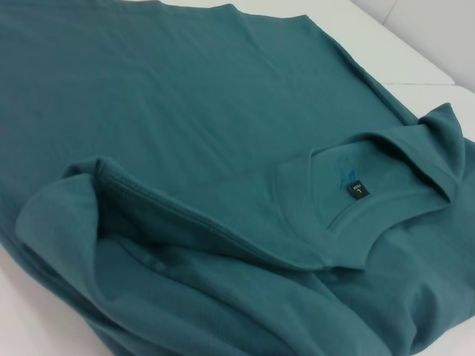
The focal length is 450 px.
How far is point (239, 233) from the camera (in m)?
0.28
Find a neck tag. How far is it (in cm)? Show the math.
Pixel: (358, 190)
Edges: (351, 182), (363, 197)
Apparent size = sqrt((363 - 351)^2 + (197 - 182)^2) = 19 px
Real size: about 1.6 cm
Depth = focal length * real size / apparent size = 450 * 1.6 / 19 = 37.9 cm
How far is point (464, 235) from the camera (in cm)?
39.2
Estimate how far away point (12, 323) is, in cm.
19.6
